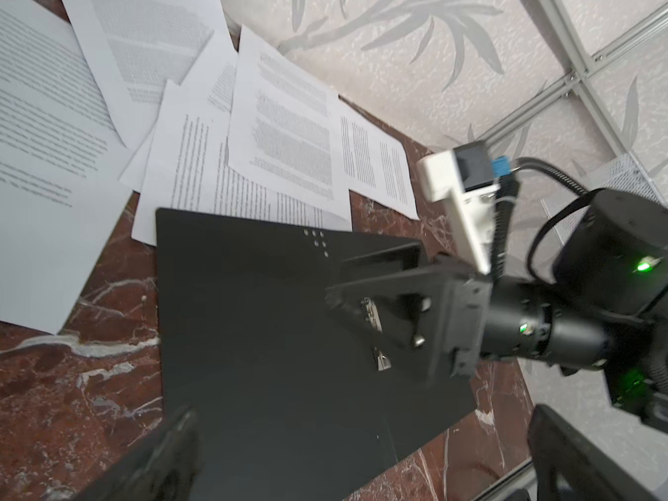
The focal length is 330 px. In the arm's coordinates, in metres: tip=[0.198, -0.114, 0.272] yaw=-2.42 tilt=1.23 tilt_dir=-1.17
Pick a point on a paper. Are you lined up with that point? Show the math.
Paper: pixel (10, 156)
Going straight down, the gripper lands at: (125, 471)
Offset right in the picture ≈ -0.162 m
Offset up in the picture ≈ 0.201 m
Picture right, in the arm's axes = (cos(yaw), sin(yaw)) = (cos(-2.42), sin(-2.42)) = (-0.751, -0.661)
Picture up, in the arm's axes = (-sin(yaw), cos(yaw)) = (0.661, -0.751)
Move = offset right × picture right + offset up × picture up = -0.162 × (-0.751, -0.661) + 0.201 × (0.661, -0.751) = (0.255, -0.044) m
Goal = tip + move = (0.198, -0.114) + (0.255, -0.044) = (0.453, -0.158) m
Distance to move = √(0.255² + (-0.044)²) = 0.259 m
Lined up (within 0.02 m)? 0.259 ≥ 0.02, so no
